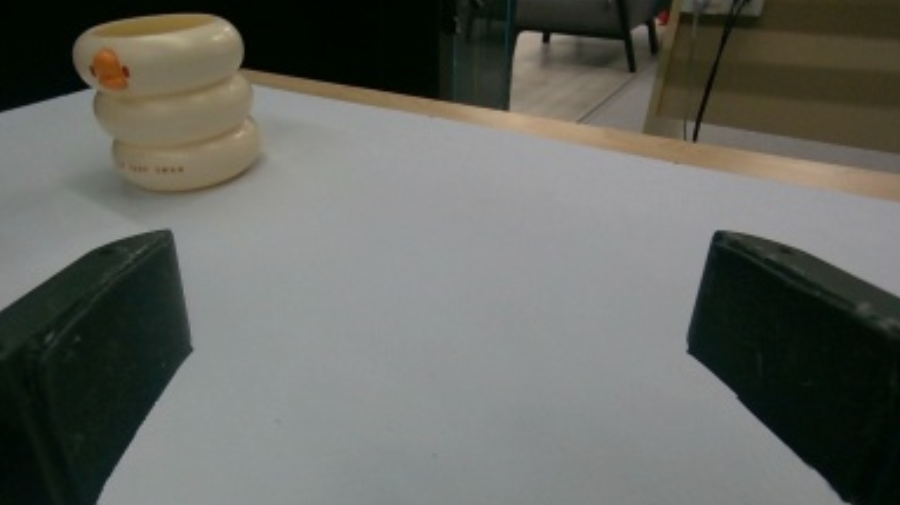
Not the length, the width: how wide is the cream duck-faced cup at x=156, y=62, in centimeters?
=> About 9.7 centimeters, judging by the image.
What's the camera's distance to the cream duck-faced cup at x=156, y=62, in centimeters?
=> 29.6 centimeters, roughly.
